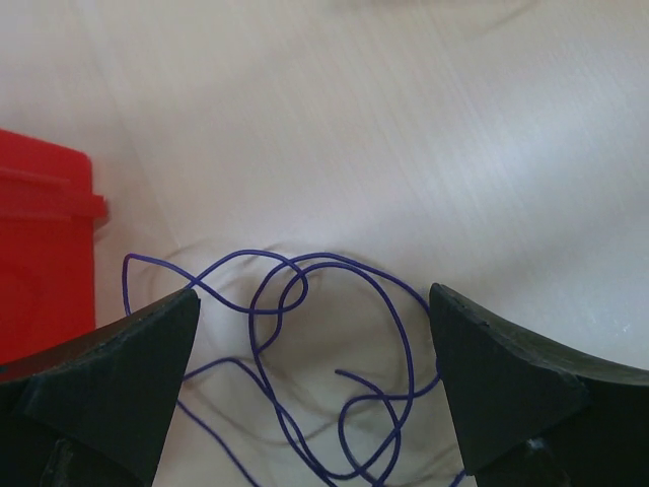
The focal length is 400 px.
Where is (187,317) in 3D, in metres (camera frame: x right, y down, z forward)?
(-0.048, 0.024, 0.138)

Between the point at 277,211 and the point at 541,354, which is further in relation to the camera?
the point at 277,211

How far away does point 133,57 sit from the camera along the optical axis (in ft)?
0.590

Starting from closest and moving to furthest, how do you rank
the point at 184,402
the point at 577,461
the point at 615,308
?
the point at 577,461
the point at 615,308
the point at 184,402

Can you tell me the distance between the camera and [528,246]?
150mm

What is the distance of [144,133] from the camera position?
179 millimetres

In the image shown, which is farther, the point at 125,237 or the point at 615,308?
the point at 125,237

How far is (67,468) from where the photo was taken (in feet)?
0.248

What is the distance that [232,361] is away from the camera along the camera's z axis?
0.561 feet

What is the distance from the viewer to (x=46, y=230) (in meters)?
0.153

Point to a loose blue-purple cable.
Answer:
(404, 345)

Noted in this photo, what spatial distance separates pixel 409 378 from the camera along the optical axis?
0.158 m

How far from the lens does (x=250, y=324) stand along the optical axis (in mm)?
170

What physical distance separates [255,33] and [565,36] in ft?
0.401

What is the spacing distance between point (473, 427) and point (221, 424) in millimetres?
110

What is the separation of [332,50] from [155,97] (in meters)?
0.081

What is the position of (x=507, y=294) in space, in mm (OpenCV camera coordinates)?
(69, 18, 152)

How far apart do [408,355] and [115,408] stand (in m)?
0.105
